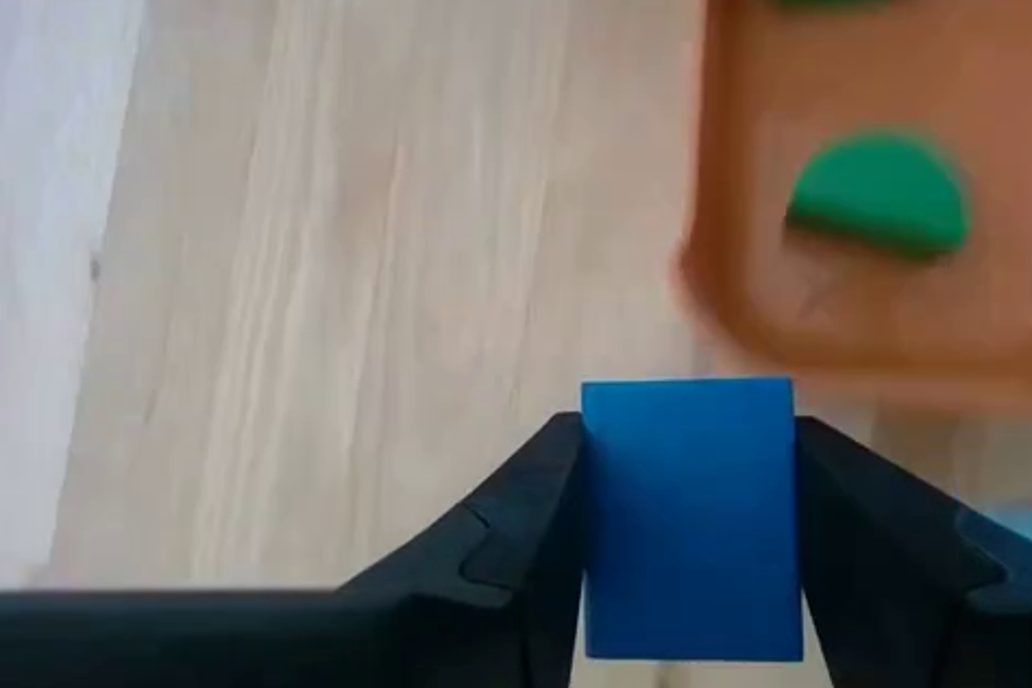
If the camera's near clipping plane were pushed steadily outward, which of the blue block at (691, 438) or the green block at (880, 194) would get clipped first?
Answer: the blue block
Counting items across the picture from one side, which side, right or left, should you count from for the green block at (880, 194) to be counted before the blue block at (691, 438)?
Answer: right
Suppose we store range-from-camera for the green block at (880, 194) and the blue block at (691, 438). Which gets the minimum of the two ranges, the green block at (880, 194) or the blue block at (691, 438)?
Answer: the blue block
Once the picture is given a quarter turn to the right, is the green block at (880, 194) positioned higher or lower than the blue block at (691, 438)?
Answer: lower
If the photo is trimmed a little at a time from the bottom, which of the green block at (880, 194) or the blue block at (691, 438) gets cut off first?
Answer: the blue block
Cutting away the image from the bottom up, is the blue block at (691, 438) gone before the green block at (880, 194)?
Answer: yes
